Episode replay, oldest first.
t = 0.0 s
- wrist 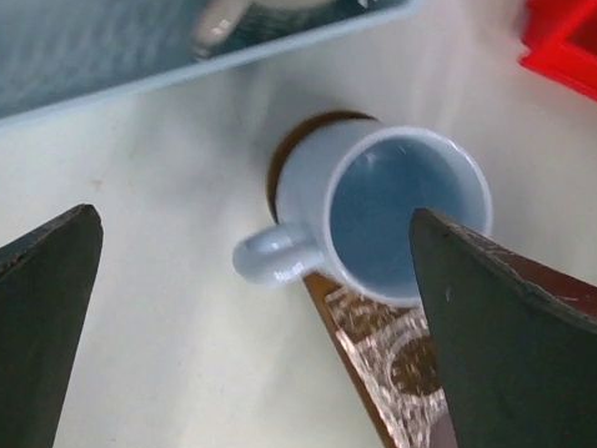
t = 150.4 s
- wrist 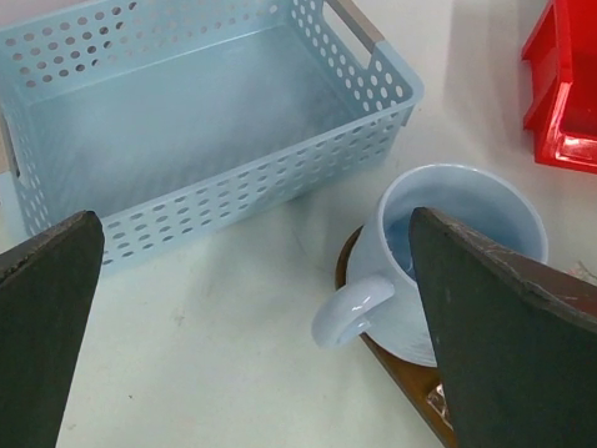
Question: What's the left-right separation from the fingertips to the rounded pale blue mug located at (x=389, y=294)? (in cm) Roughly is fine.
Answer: Right 7 centimetres.

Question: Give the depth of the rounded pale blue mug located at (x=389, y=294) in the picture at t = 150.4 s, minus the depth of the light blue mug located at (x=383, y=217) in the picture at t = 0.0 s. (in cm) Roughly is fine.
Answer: -5 centimetres.

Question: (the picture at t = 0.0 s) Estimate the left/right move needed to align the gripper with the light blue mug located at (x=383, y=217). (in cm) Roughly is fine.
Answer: Right 8 centimetres.

